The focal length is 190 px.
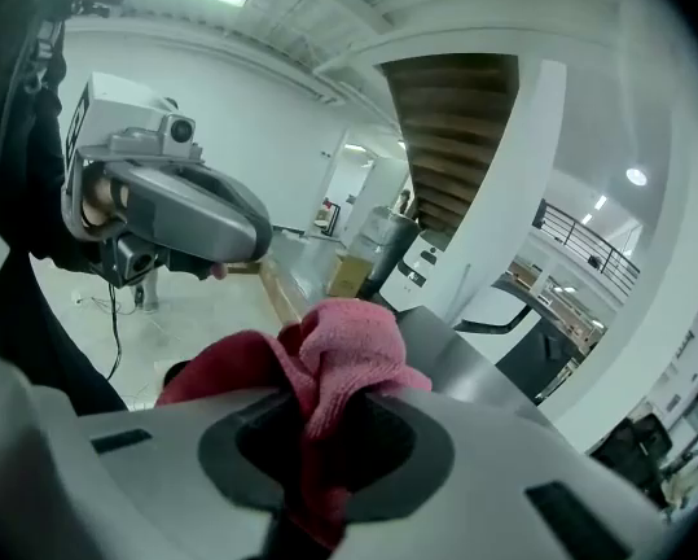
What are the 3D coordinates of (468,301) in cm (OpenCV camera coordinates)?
(86.5, 15.4, 132.6)

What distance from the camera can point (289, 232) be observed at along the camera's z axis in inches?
142.87

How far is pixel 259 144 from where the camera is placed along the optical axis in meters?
2.380

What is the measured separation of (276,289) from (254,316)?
0.379m

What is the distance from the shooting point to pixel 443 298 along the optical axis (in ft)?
3.979

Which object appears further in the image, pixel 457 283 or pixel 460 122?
pixel 460 122

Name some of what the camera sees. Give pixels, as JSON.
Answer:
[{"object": "cloth", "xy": [343, 340]}]

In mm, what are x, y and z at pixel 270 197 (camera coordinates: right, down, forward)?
(-1318, -1405, 3010)

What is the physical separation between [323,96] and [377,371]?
349.0 centimetres

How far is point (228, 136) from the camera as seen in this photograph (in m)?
2.052

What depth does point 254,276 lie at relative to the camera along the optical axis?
233.6cm

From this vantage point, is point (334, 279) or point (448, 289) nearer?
point (448, 289)

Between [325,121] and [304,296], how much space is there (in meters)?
2.841

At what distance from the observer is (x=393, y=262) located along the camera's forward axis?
2.475m

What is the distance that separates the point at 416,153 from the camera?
2316 mm

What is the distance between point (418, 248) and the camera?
1915mm

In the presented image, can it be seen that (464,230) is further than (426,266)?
No

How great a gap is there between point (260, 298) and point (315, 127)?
109.94 inches
